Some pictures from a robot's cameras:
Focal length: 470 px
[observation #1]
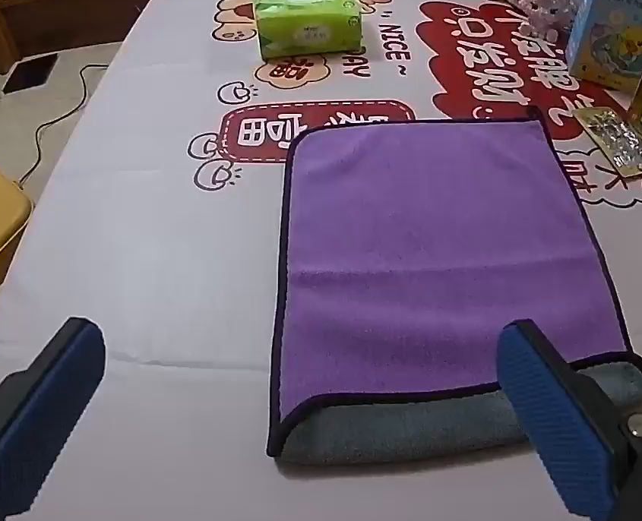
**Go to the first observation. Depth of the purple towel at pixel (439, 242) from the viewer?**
39.9 cm

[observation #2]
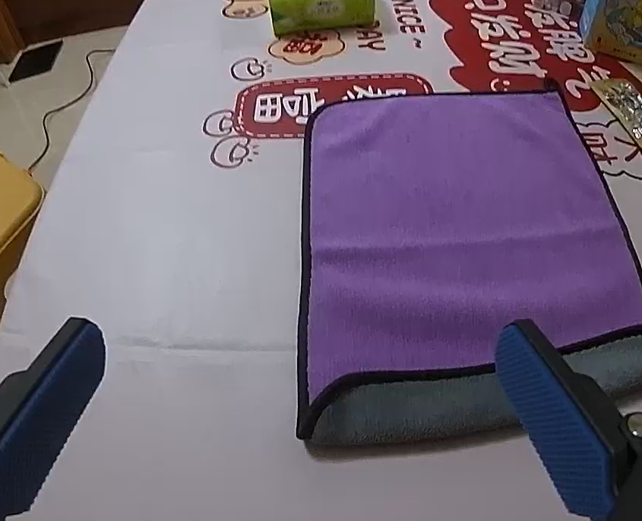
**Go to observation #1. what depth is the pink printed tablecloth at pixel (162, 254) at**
40.3 cm

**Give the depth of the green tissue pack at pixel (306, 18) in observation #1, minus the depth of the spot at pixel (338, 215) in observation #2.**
12.5 cm

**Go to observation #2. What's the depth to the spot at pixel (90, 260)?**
38.5 cm

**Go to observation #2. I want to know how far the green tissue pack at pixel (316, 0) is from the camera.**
50.5 cm

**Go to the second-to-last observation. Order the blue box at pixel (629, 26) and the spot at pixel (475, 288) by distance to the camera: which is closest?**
the spot at pixel (475, 288)

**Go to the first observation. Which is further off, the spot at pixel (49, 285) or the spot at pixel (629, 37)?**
the spot at pixel (629, 37)

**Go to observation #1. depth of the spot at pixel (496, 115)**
49.9 cm

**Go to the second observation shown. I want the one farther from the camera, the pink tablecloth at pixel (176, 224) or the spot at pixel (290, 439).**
the pink tablecloth at pixel (176, 224)

